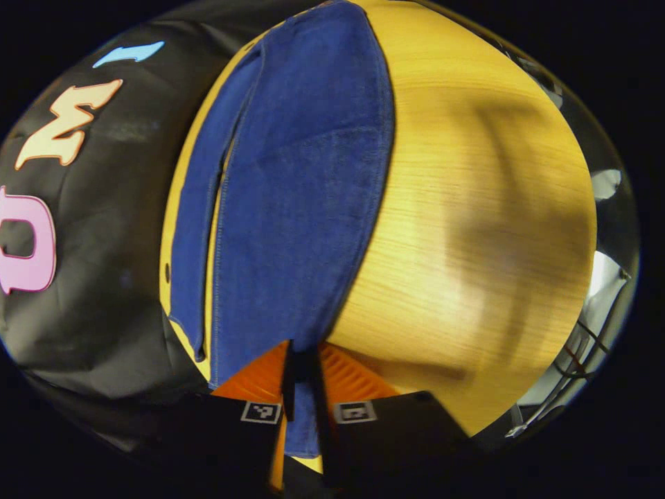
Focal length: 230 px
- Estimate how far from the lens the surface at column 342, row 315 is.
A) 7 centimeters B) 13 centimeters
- B
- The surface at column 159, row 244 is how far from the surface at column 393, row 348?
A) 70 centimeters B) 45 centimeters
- A
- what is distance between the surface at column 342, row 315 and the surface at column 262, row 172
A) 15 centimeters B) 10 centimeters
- A
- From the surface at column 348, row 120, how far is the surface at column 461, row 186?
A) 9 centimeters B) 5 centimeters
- A
